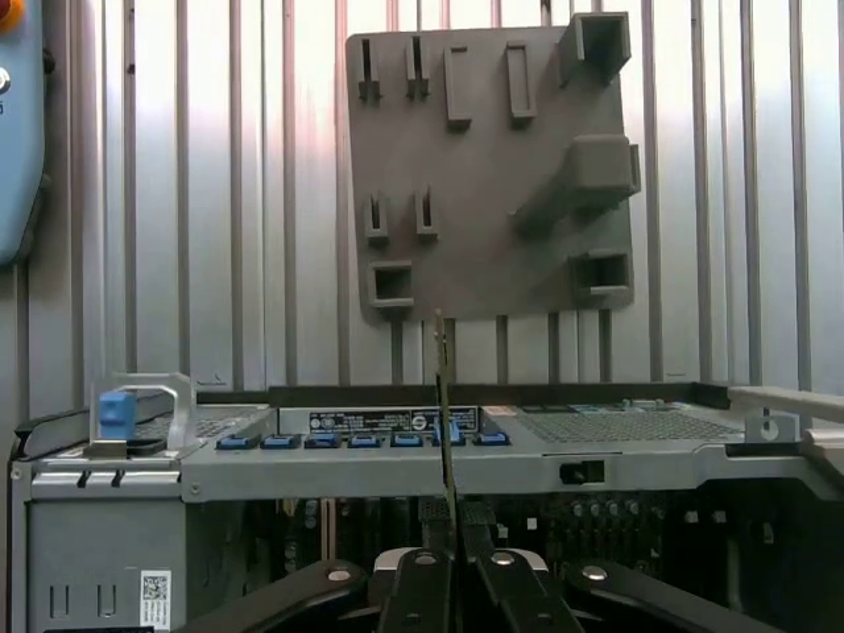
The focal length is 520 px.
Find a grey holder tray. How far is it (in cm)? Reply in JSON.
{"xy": [496, 161], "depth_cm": 39.0}
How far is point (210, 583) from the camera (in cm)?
25.5
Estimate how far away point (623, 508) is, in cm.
37.7
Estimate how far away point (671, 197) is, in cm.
40.1
